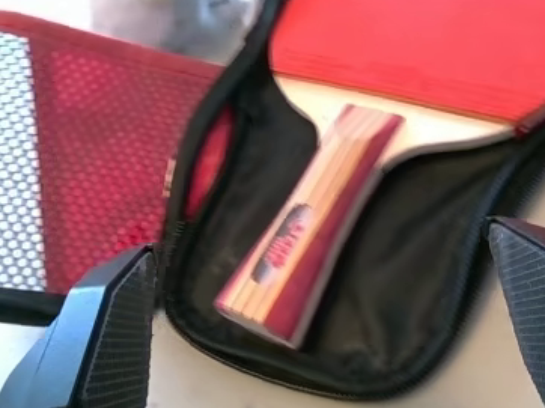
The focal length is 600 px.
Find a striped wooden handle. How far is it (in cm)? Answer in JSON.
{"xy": [271, 292], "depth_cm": 20.8}
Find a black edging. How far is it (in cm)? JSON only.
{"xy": [542, 146], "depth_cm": 21.8}
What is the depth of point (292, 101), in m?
0.266
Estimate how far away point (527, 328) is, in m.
0.108
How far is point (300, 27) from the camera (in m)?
0.278
